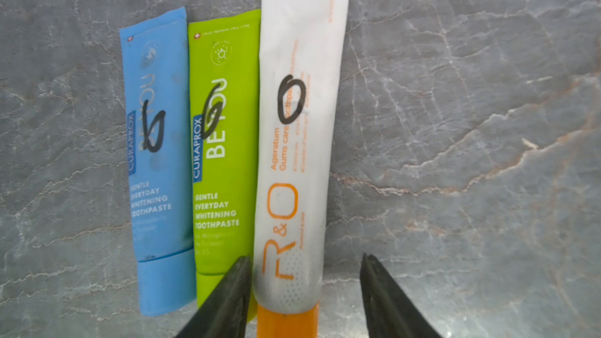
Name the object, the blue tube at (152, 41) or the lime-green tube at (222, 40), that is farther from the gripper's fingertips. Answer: The blue tube.
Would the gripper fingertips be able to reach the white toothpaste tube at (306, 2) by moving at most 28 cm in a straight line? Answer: Yes.
